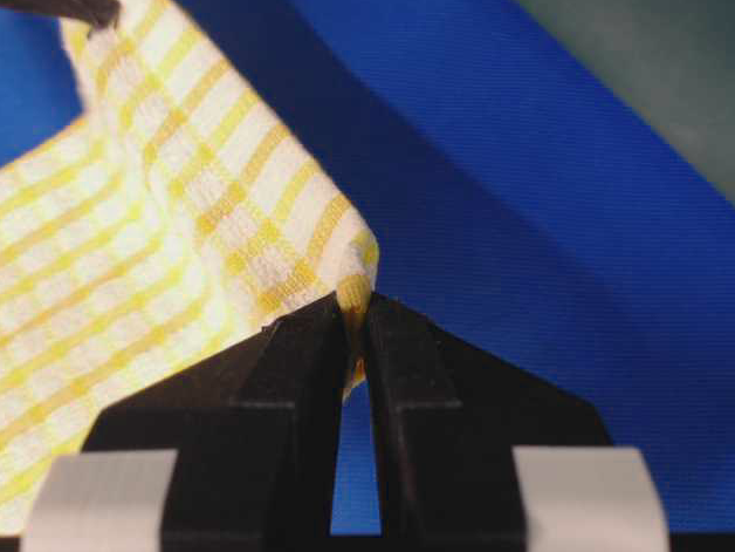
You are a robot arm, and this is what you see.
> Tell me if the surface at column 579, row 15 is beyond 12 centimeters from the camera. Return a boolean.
True
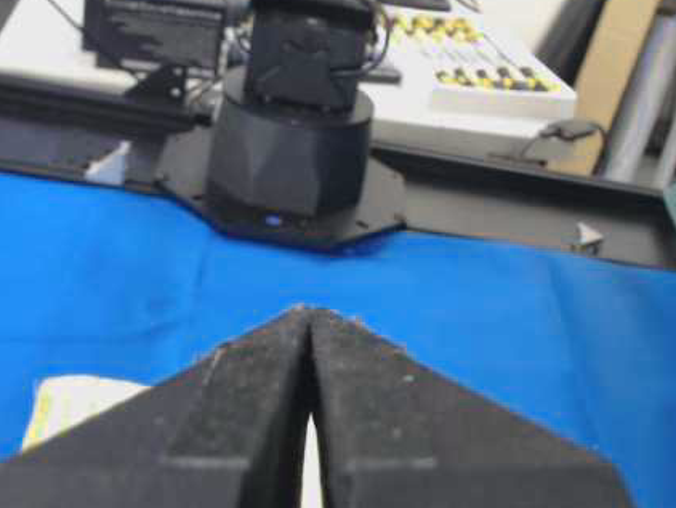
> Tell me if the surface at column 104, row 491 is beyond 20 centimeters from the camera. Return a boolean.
False
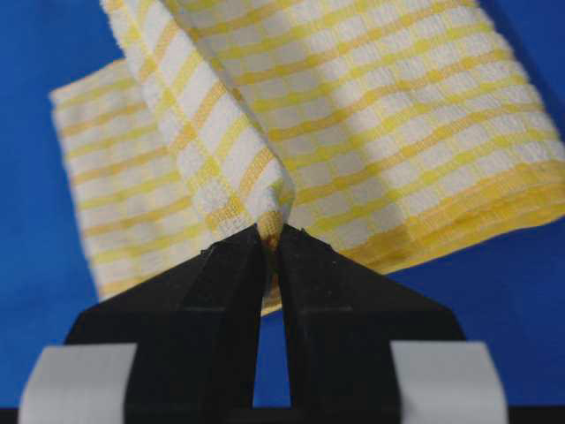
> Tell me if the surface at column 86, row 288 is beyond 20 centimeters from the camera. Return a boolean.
True
